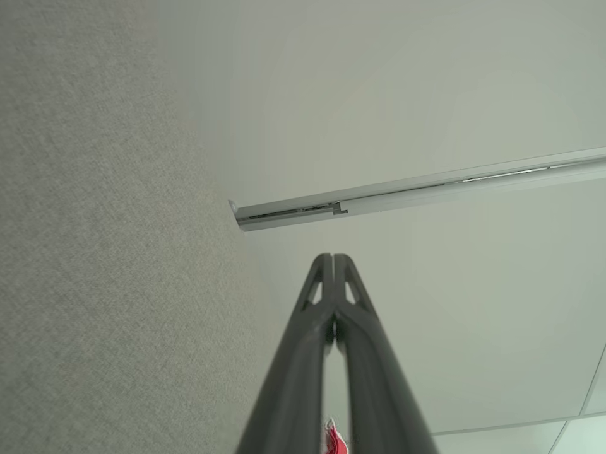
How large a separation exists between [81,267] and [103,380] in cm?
6.4

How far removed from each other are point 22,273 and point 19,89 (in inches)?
3.67

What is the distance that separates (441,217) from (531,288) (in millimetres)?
369

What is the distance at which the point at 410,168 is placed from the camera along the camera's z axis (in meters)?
0.694

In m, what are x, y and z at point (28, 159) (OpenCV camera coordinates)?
(-0.134, -0.033, 0.163)

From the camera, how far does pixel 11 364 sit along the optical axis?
0.136m

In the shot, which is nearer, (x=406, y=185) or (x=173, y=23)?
(x=173, y=23)

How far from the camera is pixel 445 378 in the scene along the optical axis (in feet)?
3.256

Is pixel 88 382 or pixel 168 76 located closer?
pixel 88 382

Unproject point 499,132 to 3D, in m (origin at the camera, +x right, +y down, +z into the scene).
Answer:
(0.426, -0.207, 0.634)

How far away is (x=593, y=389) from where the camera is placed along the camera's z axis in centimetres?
97.4

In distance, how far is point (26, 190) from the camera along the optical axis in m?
0.160

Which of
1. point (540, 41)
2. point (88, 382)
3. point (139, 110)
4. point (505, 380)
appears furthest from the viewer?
point (505, 380)

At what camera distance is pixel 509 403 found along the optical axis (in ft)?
3.403

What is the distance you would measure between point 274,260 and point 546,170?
27.30 inches

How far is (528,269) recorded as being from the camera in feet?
2.523

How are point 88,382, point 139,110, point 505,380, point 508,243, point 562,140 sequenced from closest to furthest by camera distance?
point 88,382 < point 139,110 < point 562,140 < point 508,243 < point 505,380

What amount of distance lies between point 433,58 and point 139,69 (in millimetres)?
533

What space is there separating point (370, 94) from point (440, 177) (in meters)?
0.247

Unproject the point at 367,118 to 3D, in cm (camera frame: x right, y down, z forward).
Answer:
(13.5, -23.0, 65.1)

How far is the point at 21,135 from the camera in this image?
0.535 feet

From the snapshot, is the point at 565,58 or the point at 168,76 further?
the point at 565,58

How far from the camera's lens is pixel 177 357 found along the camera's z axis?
237 mm
